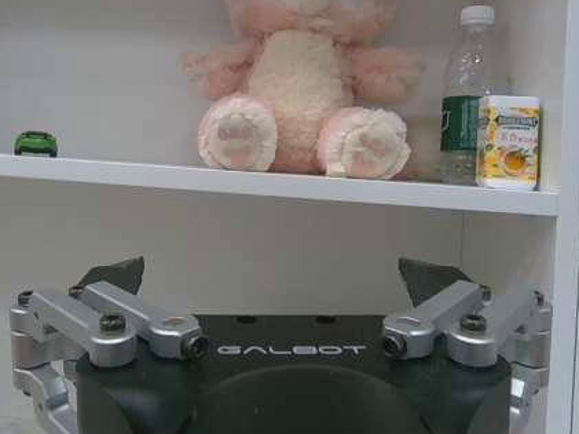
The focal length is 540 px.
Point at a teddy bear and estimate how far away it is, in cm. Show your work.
Position in the image: (310, 8)
Edge pixels: (213, 48), (421, 61)
Span in pixels = √((421 − 213)² + (61 − 48)²) = 208 px
Real span ≈ 21.4 cm
Depth = focal length × real span / span in pixels = 540 × 21.4 / 208 = 55.6 cm
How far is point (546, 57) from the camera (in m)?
0.455
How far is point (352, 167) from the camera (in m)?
0.457
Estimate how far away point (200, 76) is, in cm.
55.3
